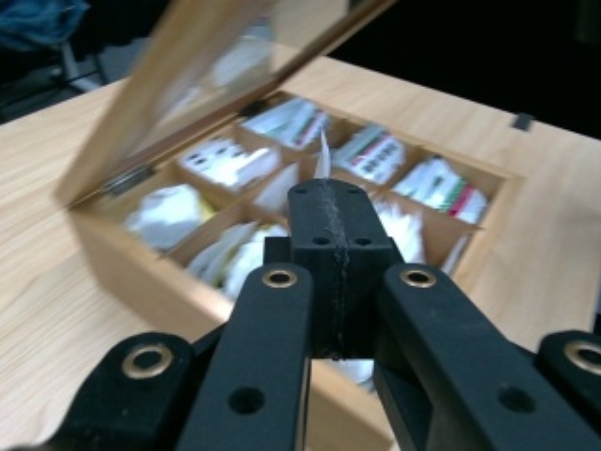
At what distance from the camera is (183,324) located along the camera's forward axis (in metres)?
0.235

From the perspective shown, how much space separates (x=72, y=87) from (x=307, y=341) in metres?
2.104

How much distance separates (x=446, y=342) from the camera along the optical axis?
2.41 inches

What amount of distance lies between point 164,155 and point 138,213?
50mm

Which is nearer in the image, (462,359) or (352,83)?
(462,359)

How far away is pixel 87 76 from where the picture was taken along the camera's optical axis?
5.768ft

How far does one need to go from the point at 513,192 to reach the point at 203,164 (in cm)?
23.1

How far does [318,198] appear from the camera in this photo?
0.384ft

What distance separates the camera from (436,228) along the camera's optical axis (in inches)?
10.77

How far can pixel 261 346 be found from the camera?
61 millimetres

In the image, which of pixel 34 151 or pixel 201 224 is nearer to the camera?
pixel 201 224

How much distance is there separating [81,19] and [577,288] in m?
1.821

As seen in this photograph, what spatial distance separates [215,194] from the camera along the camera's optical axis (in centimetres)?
28.4

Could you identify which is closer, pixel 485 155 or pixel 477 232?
pixel 477 232

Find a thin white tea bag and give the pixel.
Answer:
(323, 155)

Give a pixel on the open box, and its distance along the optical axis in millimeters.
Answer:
[132,273], 242 millimeters

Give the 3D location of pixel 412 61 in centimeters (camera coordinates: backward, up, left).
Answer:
(-103.6, 41.7, -28.3)

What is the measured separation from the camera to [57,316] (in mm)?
281

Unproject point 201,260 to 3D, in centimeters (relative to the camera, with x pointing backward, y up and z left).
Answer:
(-23.4, -2.0, 5.7)
